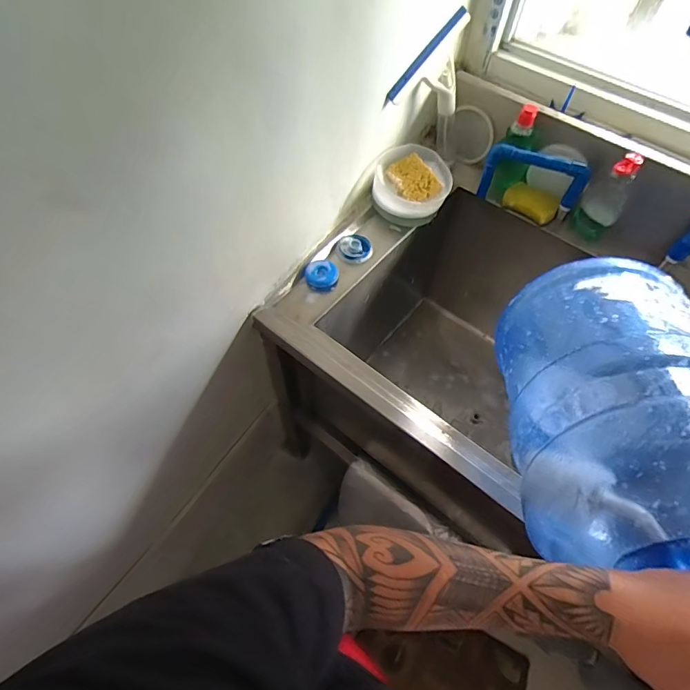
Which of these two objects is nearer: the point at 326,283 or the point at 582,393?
the point at 582,393

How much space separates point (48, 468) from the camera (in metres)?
0.470

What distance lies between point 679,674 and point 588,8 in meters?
1.199

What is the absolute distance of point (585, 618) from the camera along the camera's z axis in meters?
0.320

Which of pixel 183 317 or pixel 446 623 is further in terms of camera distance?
pixel 183 317

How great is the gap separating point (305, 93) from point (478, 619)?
0.568m

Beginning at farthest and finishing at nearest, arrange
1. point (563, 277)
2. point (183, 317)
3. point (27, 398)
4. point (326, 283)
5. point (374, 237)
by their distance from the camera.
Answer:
point (374, 237) → point (326, 283) → point (563, 277) → point (183, 317) → point (27, 398)

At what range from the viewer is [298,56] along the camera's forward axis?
1.576 ft

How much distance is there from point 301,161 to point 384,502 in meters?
0.687

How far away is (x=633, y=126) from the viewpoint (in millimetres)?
760

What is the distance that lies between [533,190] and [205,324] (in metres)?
0.640

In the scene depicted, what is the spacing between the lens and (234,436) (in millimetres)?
882

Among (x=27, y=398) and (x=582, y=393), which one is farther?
(x=582, y=393)

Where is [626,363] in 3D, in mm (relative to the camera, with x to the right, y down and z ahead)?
(283, 19, 433)

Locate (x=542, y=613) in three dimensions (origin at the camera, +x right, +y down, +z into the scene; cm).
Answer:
(14.9, 20.2, 32.5)

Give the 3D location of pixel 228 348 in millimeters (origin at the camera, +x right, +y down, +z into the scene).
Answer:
(-184, 5, 677)

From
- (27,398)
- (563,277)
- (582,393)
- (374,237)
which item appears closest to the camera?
(27,398)

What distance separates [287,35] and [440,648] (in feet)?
4.415

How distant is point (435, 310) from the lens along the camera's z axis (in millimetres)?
1119

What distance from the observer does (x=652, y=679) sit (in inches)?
12.50

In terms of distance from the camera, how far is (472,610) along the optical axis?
12.98 inches

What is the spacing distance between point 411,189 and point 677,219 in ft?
1.483

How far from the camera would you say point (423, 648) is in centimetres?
113.1
